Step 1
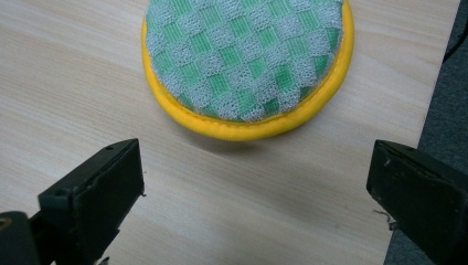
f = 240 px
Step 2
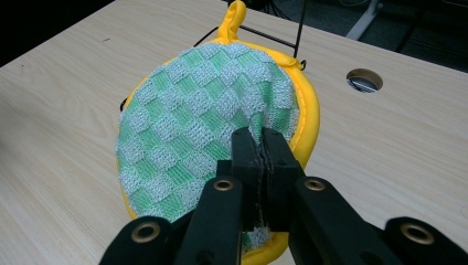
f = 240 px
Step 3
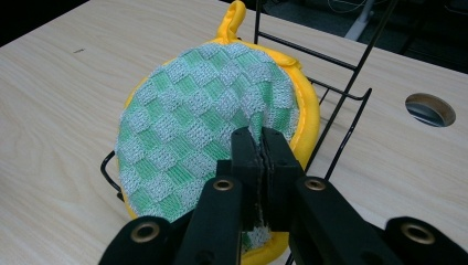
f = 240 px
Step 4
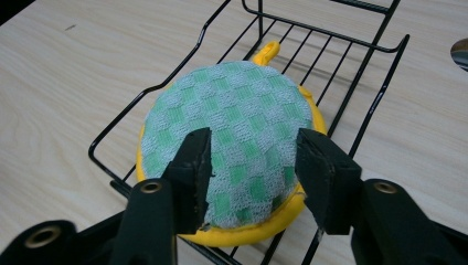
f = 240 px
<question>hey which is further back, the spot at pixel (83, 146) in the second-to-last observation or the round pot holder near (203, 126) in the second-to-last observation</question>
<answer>The spot at pixel (83, 146) in the second-to-last observation.</answer>
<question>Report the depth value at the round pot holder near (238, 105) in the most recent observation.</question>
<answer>Its depth is about 14.5 centimetres.</answer>
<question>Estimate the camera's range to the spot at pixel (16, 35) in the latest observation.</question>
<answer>32.5 centimetres, roughly.</answer>
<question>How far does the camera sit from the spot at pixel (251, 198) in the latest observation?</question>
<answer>Roughly 12.1 centimetres.</answer>
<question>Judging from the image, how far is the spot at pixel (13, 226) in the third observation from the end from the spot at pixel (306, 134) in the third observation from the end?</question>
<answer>Roughly 33.3 centimetres in a straight line.</answer>
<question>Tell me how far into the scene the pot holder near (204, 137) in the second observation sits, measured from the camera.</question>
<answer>About 11.4 centimetres.</answer>
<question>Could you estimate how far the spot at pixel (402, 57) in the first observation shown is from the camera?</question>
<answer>Estimated at 14.1 centimetres.</answer>
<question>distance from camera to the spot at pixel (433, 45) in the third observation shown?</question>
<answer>I'd estimate 128.3 centimetres.</answer>
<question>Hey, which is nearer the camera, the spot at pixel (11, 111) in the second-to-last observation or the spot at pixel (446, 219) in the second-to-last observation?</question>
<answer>That would be the spot at pixel (446, 219) in the second-to-last observation.</answer>
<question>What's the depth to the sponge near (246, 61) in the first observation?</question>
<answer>Close to 11.7 centimetres.</answer>
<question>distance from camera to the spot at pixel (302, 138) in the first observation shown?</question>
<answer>I'd estimate 13.9 centimetres.</answer>
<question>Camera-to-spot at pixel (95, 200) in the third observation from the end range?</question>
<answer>The camera is 27.6 centimetres from the spot at pixel (95, 200) in the third observation from the end.</answer>
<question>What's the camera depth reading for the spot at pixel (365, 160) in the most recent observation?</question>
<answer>That's 18.4 centimetres.</answer>
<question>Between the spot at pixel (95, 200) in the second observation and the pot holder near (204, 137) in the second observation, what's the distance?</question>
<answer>That's roughly 23.1 centimetres.</answer>
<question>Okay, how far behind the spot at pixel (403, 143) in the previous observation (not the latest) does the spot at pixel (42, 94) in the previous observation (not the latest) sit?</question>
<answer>5.4 centimetres more distance.</answer>
